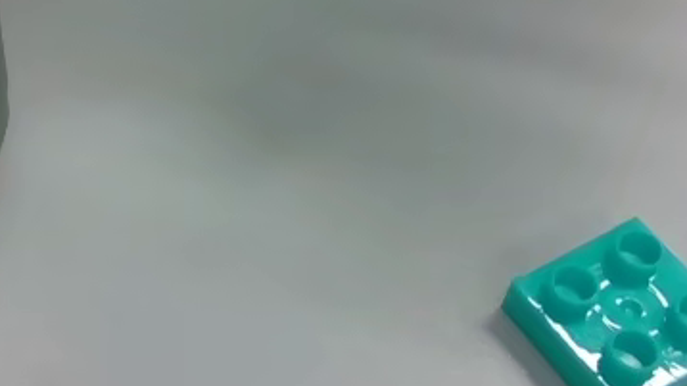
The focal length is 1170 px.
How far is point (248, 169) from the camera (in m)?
0.252
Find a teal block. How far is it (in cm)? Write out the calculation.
Position in the image: (620, 319)
Opposite edges: (560, 374), (686, 267)
Size in pixels = √((686 − 560)² + (374 − 267)²) = 165 px
Actual size ≈ 3.2 cm
Depth = focal length × actual size / size in pixels = 1170 × 3.2 / 165 = 22.7 cm
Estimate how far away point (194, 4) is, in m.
0.281
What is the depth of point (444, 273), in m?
0.236
